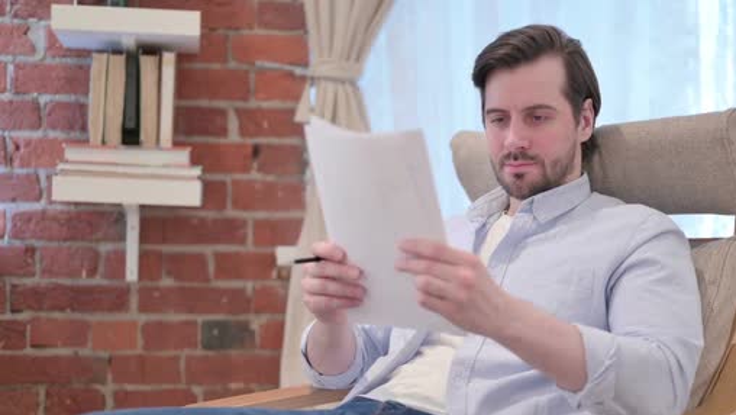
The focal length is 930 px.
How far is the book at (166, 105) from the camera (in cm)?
209.8
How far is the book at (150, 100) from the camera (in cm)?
209.4
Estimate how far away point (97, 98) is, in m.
2.07
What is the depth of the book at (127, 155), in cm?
206.4
